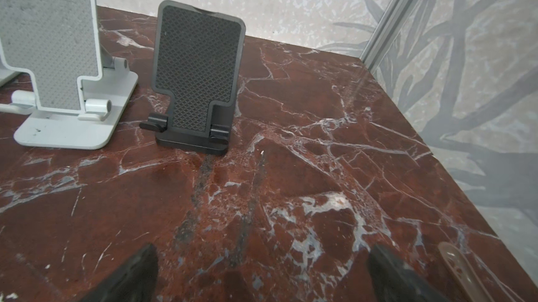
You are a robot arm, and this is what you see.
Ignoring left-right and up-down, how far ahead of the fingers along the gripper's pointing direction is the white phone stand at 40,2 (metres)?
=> The forward distance from the fingertips along the gripper's pointing direction to the white phone stand at 40,2 is 0.107 metres.
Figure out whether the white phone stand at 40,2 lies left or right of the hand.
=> The white phone stand at 40,2 lies to the gripper's left.
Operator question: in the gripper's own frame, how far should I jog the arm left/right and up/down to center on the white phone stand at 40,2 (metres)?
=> Aligning the claw with the white phone stand at 40,2 in the gripper's frame takes 0.156 metres left and 0.098 metres up.
